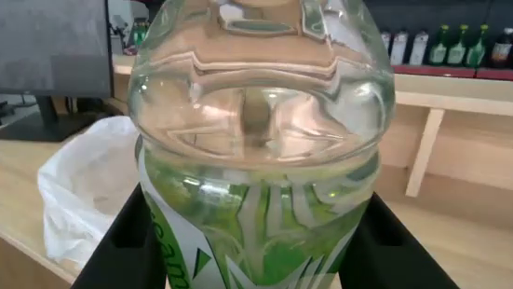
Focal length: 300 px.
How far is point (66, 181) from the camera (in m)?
0.481
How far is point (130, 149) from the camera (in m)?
0.563
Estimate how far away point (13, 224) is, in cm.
49.9
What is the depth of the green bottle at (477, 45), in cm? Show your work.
Real size ≈ 21.2 cm
Edges: (471, 67), (485, 24)
Size in the image = √((485 − 471)² + (67 − 24)²) = 45 px
Distance from the camera = focal length × real size ÷ size in the image = 300 × 21.2 ÷ 45 = 141.3 cm
